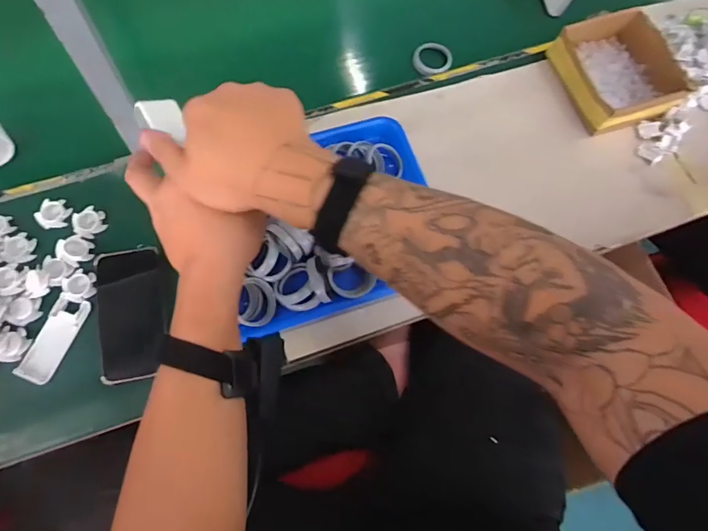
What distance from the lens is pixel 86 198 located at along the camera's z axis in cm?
57.0

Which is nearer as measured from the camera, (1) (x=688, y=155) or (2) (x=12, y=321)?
(2) (x=12, y=321)

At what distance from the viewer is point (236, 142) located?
30.6 centimetres

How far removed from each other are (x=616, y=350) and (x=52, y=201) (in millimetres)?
645

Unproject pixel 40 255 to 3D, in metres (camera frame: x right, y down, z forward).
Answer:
(-0.415, -0.013, 0.539)

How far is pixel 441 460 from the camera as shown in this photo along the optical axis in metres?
0.625

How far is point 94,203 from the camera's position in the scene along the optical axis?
56.6 cm

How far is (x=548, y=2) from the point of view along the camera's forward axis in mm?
831

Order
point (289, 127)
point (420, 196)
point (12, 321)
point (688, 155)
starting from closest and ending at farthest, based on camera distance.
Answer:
point (420, 196)
point (289, 127)
point (12, 321)
point (688, 155)

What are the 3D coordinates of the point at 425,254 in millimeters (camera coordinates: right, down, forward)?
(44, -7, 273)

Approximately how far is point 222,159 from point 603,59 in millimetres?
749

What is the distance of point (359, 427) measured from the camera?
2.228 feet

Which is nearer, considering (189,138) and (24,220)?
(189,138)

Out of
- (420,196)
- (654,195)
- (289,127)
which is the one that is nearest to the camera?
(420,196)

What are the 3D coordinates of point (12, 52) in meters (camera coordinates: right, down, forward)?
(-0.725, -0.453, 0.860)

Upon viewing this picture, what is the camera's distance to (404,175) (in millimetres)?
637

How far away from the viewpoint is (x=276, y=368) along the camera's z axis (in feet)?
1.277

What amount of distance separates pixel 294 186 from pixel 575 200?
560 millimetres

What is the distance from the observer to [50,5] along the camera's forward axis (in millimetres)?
349

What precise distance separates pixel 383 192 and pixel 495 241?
0.075 meters

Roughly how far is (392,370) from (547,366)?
421 millimetres

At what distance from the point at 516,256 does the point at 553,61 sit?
63.3 cm

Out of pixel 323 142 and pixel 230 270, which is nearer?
pixel 230 270
